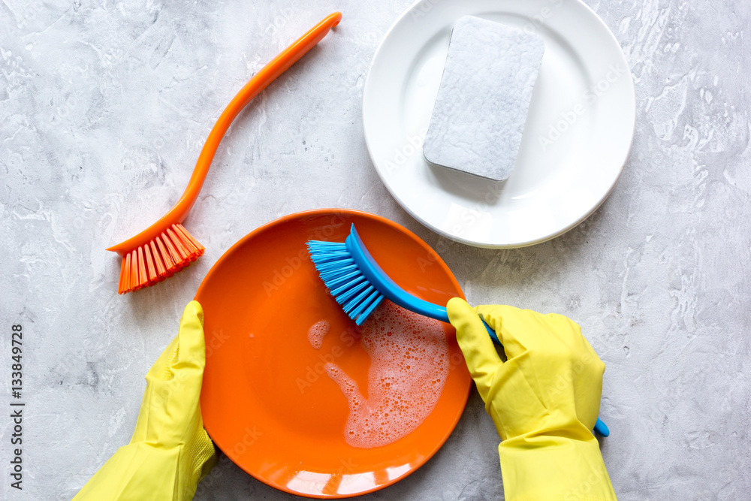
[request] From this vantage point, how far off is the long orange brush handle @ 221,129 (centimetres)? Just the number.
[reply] 51.6
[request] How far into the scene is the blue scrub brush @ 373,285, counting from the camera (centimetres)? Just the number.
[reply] 49.8
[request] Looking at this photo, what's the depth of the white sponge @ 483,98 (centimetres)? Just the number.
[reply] 49.1
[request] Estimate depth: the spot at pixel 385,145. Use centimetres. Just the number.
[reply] 50.6
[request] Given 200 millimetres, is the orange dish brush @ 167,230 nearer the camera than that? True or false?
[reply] false
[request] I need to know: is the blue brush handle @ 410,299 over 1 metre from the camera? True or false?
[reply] false
